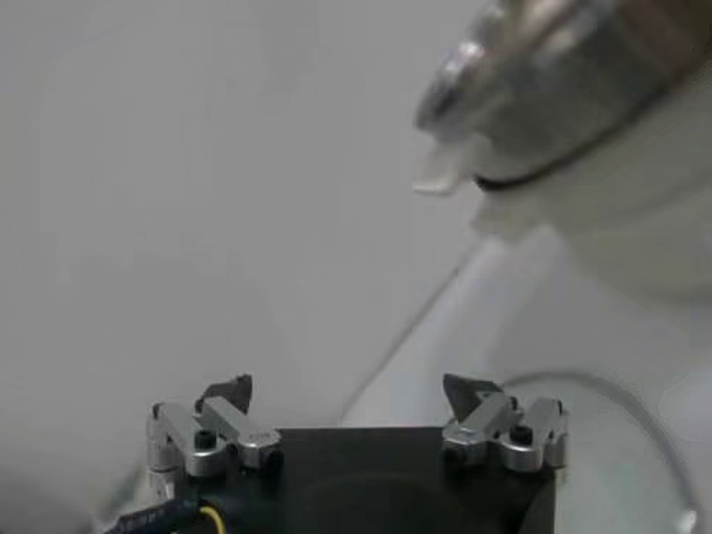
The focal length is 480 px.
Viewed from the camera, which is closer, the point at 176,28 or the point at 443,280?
the point at 176,28

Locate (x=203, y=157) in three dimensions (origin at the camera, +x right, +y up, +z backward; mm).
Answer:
(-209, 149, -639)

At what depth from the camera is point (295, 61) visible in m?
0.629

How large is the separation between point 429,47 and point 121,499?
675mm

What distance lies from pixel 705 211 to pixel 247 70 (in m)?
0.535

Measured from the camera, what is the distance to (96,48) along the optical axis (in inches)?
23.37

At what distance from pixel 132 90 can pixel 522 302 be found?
553 mm

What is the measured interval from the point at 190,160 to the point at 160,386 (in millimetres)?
338

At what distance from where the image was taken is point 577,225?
340 mm

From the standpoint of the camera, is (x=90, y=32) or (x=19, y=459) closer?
(x=90, y=32)

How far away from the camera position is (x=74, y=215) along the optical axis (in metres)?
0.633

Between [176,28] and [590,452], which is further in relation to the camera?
[176,28]

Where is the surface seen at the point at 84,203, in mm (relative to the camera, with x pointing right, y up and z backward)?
(-375, 87, -632)

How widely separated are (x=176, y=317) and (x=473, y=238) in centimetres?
44.9

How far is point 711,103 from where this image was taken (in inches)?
9.73

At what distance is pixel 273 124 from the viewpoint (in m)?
0.641

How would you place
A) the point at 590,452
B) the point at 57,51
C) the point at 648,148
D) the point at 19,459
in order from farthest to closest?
the point at 19,459, the point at 57,51, the point at 590,452, the point at 648,148

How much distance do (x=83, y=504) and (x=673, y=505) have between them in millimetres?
789

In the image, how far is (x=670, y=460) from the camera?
293 mm

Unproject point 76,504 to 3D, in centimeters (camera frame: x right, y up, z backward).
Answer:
(-44.3, -37.5, -71.5)

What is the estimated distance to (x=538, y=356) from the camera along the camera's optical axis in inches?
17.58

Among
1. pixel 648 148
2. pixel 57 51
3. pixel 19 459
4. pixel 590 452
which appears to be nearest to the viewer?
pixel 648 148

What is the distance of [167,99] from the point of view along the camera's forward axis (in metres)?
0.618
